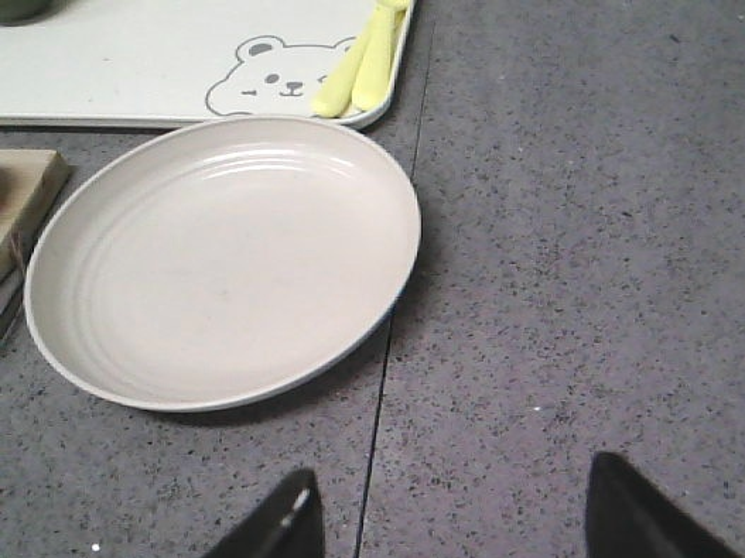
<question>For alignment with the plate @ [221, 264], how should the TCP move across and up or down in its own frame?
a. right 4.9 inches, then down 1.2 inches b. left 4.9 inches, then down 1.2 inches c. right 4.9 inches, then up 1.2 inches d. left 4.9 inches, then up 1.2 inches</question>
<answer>b. left 4.9 inches, then down 1.2 inches</answer>
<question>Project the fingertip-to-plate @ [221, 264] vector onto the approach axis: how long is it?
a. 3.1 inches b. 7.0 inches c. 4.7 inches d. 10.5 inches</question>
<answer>d. 10.5 inches</answer>
